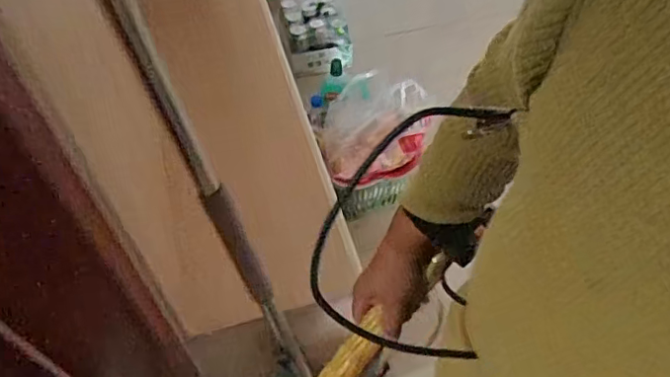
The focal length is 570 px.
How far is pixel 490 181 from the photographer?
21.15 inches

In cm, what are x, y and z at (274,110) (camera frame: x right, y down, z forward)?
(-20.8, -26.9, 194.5)

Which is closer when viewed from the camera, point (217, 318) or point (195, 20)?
point (217, 318)

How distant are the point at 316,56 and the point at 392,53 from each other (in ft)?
1.03

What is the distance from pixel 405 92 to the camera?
143.7 centimetres

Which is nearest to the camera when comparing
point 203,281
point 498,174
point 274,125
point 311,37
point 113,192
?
point 498,174

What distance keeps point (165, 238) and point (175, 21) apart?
760 millimetres

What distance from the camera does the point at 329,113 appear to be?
58.76 inches

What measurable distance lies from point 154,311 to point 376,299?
1.266 feet

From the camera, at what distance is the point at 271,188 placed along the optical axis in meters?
2.13

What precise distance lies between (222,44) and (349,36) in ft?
1.35

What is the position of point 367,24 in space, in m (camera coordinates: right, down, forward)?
(0.105, -0.539, 1.862)

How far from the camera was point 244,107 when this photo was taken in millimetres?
1859

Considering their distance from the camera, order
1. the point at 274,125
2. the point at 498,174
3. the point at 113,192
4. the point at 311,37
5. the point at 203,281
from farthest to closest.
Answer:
the point at 274,125 → the point at 311,37 → the point at 203,281 → the point at 113,192 → the point at 498,174

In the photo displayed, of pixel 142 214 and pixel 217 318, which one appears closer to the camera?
pixel 142 214

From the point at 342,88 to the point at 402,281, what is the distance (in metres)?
0.98

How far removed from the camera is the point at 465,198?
544 millimetres

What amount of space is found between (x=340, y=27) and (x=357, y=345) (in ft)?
4.25

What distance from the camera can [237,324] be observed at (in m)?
0.93

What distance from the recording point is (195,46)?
60.92 inches

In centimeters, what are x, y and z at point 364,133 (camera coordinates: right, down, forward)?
(7.2, -13.5, 139.7)

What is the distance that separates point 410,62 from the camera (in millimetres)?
2056

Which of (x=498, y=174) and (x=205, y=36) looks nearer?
(x=498, y=174)
